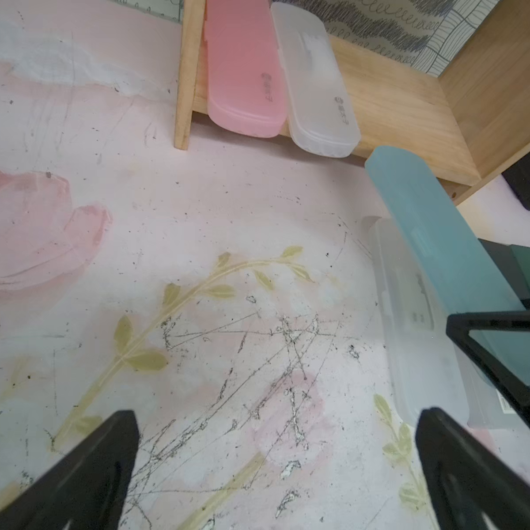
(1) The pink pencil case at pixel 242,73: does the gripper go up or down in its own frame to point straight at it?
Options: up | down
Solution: up
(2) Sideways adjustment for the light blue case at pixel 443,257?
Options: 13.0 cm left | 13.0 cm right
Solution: 13.0 cm right
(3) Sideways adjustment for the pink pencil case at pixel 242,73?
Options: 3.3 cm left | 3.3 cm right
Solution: 3.3 cm left
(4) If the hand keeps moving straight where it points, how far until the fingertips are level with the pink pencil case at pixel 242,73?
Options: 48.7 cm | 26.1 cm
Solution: 26.1 cm
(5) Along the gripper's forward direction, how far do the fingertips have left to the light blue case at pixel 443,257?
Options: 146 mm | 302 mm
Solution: 146 mm
